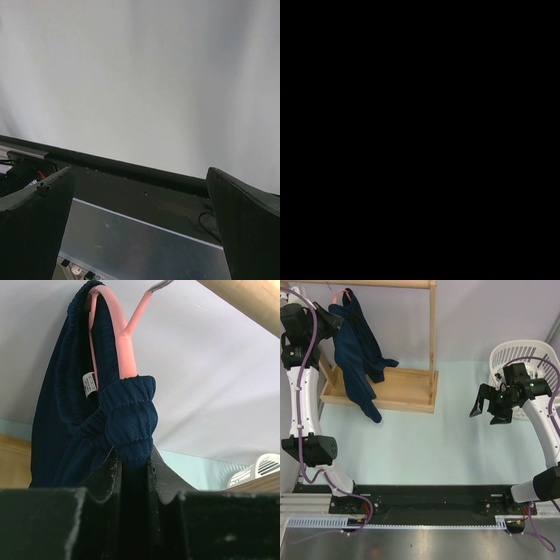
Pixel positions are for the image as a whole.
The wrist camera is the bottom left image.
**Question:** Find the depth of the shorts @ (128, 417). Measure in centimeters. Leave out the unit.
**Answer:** 11.8

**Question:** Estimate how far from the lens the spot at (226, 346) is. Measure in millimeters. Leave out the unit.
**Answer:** 424

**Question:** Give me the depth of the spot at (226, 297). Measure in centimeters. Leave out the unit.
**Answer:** 12.8

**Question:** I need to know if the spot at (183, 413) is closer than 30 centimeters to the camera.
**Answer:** No

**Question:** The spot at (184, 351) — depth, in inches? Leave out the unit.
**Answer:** 16.7

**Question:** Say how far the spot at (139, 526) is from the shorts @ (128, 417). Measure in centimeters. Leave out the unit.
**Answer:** 5.2

